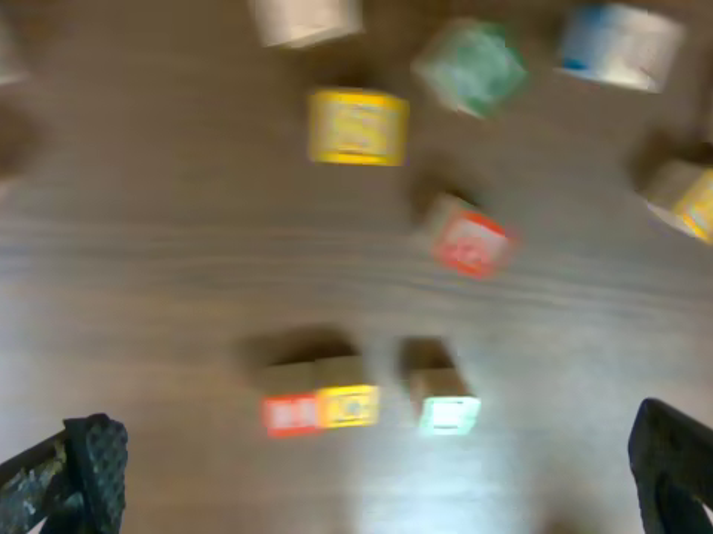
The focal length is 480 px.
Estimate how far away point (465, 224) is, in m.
0.25
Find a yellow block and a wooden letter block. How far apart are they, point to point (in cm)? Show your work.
Yellow block: pixel (351, 401), depth ~ 28.5 cm
Wooden letter block: pixel (446, 402), depth ~ 29.6 cm
Gap across the image ~ 5.8 cm
Depth gap = 29.6 - 28.5 = 1.1 cm
Straight-line distance = sqrt(gap across the image**2 + depth gap**2) = sqrt(5.8**2 + 1.1**2) = 5.9 cm
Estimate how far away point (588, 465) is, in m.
0.40
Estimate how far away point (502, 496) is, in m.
0.39
